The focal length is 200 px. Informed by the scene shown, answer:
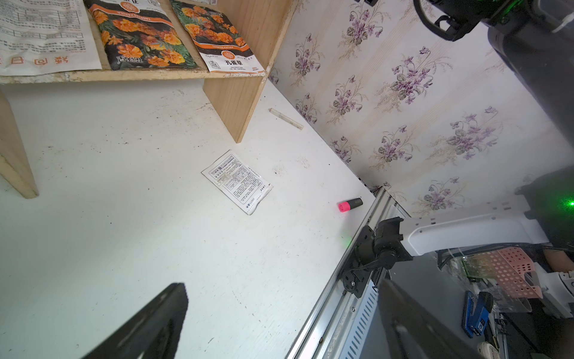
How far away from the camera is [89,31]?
0.804 feet

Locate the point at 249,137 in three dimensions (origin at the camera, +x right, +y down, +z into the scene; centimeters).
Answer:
(-10.0, -10.8, 59.0)

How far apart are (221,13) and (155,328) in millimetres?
518

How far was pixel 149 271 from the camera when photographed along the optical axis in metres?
0.336

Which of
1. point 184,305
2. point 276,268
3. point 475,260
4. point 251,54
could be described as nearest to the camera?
point 184,305

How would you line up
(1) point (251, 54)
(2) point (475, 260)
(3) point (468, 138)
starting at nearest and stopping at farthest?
(1) point (251, 54) → (3) point (468, 138) → (2) point (475, 260)

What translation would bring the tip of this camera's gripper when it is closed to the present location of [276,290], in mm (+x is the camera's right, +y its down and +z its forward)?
(-13, 168, 317)

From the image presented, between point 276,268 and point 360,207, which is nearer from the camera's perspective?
point 276,268

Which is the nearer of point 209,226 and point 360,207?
point 209,226

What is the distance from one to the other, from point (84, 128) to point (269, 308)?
1.624 ft

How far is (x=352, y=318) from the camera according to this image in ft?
1.492

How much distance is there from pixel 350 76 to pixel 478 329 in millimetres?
812

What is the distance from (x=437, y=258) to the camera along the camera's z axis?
0.698m

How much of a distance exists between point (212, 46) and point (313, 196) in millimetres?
414

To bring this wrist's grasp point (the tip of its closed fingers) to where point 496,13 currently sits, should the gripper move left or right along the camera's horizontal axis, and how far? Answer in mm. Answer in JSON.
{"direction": "right", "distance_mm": 217}

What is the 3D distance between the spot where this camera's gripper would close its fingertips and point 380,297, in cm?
4.6

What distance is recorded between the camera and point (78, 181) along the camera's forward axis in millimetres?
353

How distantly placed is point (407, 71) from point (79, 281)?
0.866 metres

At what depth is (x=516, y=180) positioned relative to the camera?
565 millimetres

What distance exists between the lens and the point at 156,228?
370 millimetres

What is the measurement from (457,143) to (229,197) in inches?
26.74

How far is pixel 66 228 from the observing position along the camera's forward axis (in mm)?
315

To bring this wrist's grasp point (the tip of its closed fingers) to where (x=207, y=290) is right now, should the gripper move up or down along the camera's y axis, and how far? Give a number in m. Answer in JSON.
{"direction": "down", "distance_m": 0.140}

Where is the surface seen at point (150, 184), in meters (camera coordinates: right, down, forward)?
(-0.266, 0.014, 0.404)

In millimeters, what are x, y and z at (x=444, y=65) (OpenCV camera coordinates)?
(447, -290, 557)

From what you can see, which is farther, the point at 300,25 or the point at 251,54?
the point at 300,25

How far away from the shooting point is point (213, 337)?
1.085 feet
